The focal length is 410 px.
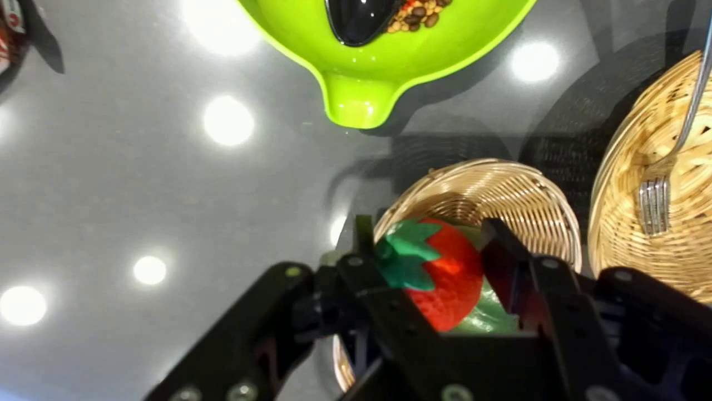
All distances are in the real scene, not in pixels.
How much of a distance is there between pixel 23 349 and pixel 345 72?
35.4cm

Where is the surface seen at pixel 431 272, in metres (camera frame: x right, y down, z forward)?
(0.027, 0.026, 0.148)

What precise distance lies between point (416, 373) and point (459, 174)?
222 millimetres

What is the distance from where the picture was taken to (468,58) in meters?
0.22

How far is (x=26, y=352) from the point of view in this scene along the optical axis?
1.132ft

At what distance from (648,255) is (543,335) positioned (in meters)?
0.30

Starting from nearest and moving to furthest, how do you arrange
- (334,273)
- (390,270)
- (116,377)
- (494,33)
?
(334,273)
(390,270)
(494,33)
(116,377)

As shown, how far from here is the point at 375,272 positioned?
11.8 cm

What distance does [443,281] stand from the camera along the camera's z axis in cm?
14.7

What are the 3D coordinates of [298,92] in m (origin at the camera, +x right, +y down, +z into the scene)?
(-0.043, -0.080, 0.301)

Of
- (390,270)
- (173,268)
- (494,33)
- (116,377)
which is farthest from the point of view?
(116,377)

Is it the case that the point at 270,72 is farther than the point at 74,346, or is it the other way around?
the point at 74,346

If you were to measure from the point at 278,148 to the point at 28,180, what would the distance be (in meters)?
0.19

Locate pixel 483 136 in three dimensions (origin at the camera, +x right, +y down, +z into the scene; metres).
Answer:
(0.100, -0.051, 0.322)

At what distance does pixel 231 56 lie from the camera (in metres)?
0.29

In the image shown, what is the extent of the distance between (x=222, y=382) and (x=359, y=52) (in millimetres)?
243

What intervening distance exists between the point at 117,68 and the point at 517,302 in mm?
299

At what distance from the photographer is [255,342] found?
8.9 cm

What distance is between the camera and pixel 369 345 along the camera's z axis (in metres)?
0.10

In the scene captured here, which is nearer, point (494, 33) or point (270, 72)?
point (494, 33)

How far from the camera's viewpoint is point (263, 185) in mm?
318

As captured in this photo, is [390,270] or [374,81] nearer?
[390,270]

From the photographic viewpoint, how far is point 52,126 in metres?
0.30
